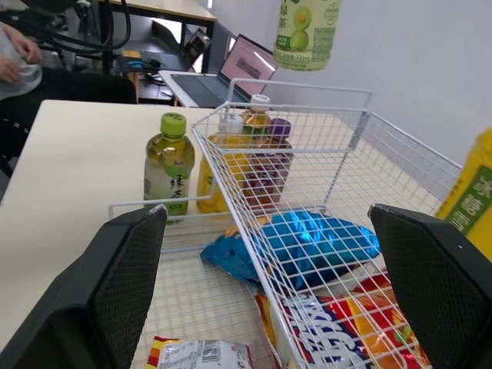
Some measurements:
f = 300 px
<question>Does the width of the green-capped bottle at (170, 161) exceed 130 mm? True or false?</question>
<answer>false</answer>
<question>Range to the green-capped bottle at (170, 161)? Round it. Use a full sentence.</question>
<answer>In this image, the depth of the green-capped bottle at (170, 161) is roughly 36 cm.</answer>
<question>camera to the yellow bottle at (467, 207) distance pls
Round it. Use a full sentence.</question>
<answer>Along the camera's viewing axis, the yellow bottle at (467, 207) is 18 cm out.</answer>
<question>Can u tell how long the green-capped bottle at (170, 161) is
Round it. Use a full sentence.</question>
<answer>Measured end to end, the green-capped bottle at (170, 161) is approximately 11 cm.</answer>
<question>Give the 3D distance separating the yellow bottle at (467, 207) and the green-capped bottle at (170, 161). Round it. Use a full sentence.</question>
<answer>In the real scene, the yellow bottle at (467, 207) and the green-capped bottle at (170, 161) are separated by 29 cm, point to point.</answer>
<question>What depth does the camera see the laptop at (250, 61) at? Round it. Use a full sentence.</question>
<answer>The camera is separated from the laptop at (250, 61) by 122 cm.</answer>
